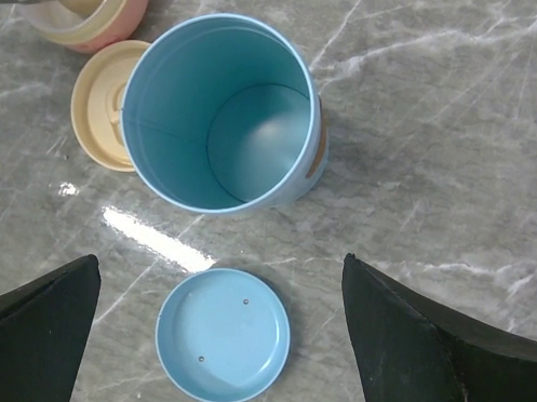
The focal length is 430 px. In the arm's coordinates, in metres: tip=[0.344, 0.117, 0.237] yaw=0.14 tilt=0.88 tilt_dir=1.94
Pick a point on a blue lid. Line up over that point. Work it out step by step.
Blue lid: at (223, 324)
Where the gripper would land: (299, 229)
Error right in the image: about -0.065 m
Error up in the image: about -0.085 m
Image right, in the arm's axes = (cos(yaw), sin(yaw)) = (cos(0.14), sin(0.14)) = (0.990, 0.140)
Image up, in the arm's axes = (-sin(yaw), cos(yaw)) = (-0.140, 0.990)
Move = error right * image right + error up * image up = -0.065 * (0.990, 0.140) + (-0.085) * (-0.140, 0.990) = (-0.052, -0.093) m
Target = tip + move = (0.344, 0.117) + (-0.052, -0.093) = (0.292, 0.024) m
Length of the move = sqrt((-0.052)^2 + (-0.093)^2) = 0.107 m
Lined up before the move (within 0.02 m)? 0.107 >= 0.02, so no
